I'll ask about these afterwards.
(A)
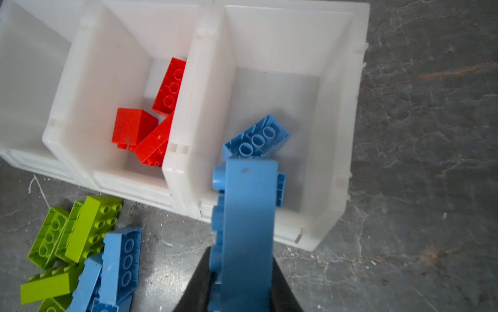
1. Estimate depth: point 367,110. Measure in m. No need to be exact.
0.19
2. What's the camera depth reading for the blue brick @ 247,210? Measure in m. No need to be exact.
0.07
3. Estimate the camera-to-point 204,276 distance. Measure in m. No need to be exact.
0.07
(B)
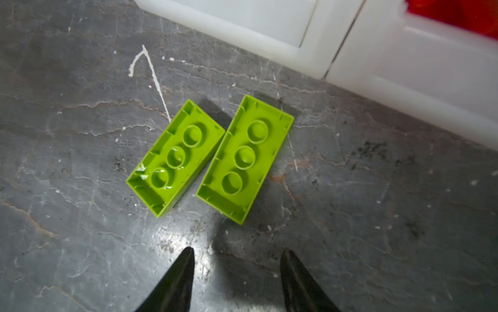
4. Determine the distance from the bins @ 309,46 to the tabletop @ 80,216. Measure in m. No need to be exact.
0.18
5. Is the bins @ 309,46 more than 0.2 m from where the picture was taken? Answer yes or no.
no
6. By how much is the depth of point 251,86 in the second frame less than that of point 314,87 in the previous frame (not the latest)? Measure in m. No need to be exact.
0.08
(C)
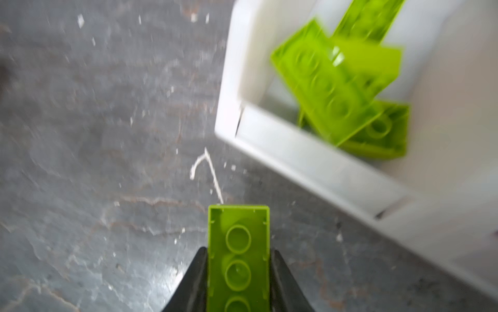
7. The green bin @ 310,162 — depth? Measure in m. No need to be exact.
0.10
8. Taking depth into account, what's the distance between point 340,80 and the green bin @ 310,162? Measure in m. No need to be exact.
0.05
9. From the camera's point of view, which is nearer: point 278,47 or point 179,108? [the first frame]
point 179,108
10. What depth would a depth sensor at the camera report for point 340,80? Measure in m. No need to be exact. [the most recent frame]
0.10
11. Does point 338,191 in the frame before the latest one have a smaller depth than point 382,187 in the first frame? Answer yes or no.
yes
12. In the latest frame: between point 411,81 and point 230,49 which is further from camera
point 411,81
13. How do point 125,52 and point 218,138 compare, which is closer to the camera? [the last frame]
point 218,138
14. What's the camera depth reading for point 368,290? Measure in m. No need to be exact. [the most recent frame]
0.12
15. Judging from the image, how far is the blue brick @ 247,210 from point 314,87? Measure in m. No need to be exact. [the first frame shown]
0.18
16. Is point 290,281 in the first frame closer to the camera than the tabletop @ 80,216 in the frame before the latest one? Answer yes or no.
no
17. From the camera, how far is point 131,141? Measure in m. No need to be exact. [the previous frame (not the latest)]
0.13
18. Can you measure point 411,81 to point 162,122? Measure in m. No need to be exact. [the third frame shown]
0.20
